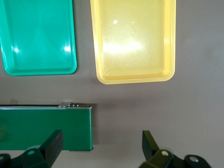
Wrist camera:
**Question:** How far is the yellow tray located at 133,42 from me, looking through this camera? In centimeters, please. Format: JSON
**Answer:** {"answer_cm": 46.4}

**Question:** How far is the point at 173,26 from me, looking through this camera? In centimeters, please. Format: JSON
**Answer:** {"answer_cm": 43.1}

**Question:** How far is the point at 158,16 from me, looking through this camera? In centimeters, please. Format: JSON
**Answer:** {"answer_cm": 44.8}

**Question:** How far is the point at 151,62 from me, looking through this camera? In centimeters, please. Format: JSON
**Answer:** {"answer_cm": 47.5}

